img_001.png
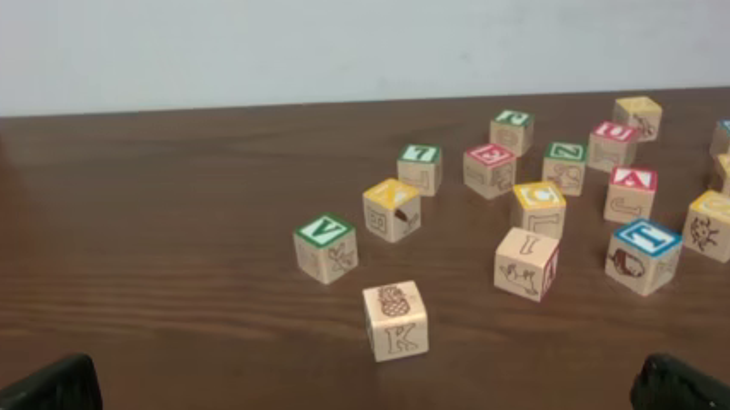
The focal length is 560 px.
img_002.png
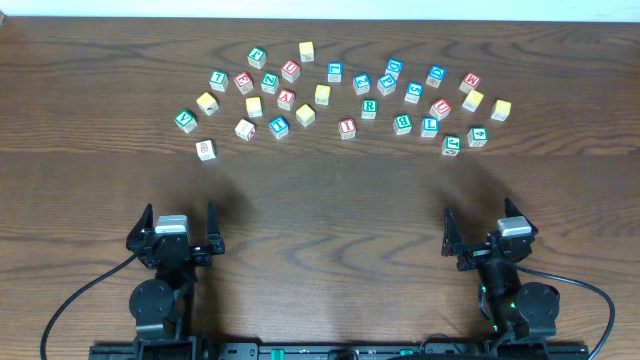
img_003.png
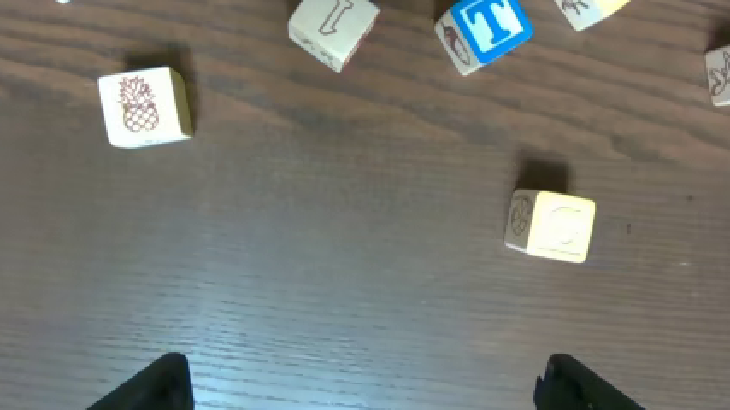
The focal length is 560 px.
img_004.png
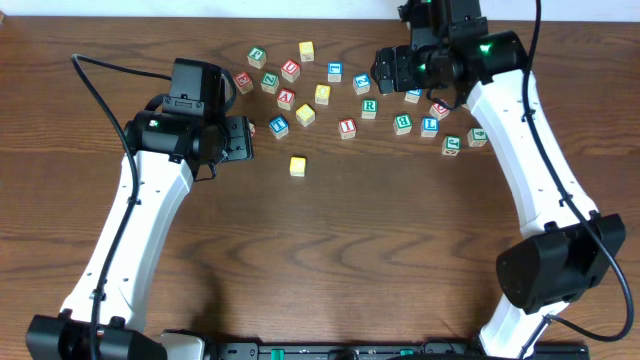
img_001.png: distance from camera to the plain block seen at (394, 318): 11.5 in
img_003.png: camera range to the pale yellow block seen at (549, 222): 10.1 in
